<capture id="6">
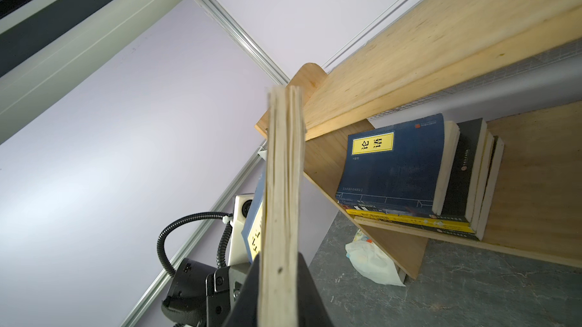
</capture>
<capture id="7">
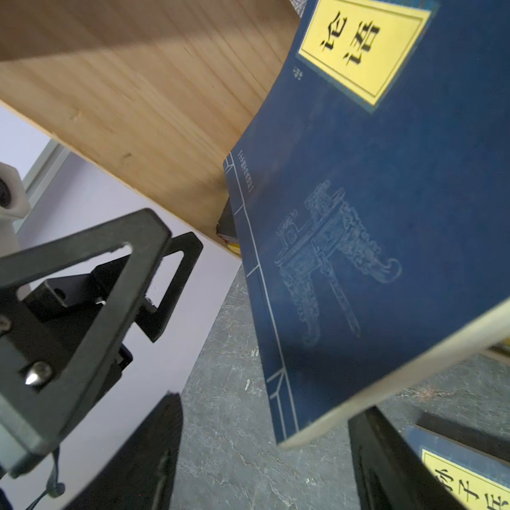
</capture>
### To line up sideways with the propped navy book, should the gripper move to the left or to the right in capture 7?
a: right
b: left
a: right

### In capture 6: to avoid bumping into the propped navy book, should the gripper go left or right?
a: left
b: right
a: left

